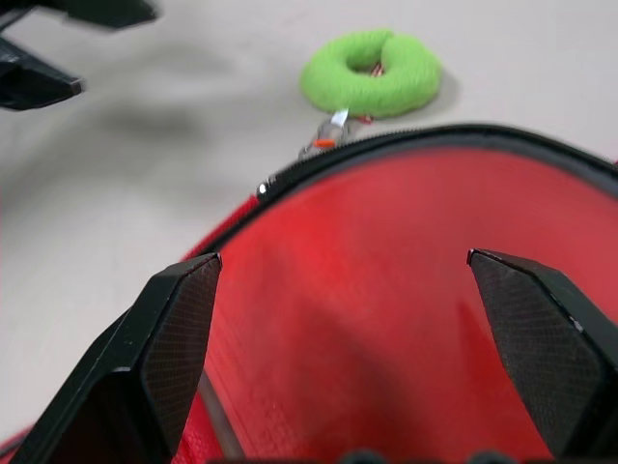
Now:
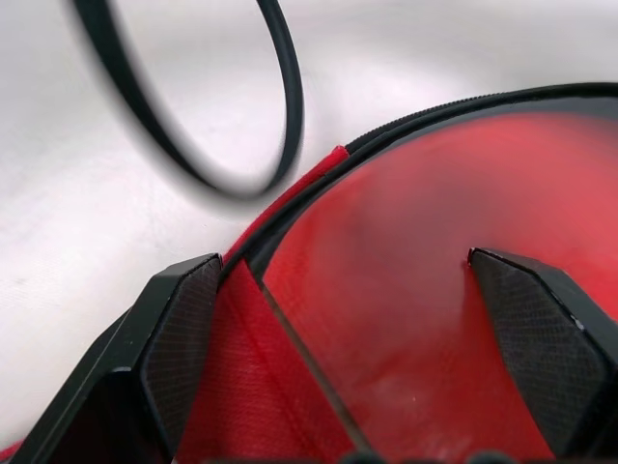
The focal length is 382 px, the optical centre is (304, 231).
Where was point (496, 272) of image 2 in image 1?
on the gripper
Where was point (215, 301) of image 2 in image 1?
on the gripper
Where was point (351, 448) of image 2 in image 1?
on the gripper
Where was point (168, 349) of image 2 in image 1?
on the gripper
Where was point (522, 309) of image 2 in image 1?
on the gripper
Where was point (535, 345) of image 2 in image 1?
on the gripper
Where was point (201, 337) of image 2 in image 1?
on the gripper
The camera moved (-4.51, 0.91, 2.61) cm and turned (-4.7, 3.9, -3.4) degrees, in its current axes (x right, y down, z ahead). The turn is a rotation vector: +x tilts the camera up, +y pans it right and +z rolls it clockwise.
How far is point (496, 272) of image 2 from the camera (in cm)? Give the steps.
Same point in image 1: it moves with the camera, so can't triangulate
Estimated depth ≈ 8.8 cm
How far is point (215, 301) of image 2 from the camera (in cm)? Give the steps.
Same point in image 1: it moves with the camera, so can't triangulate
Estimated depth ≈ 9.5 cm
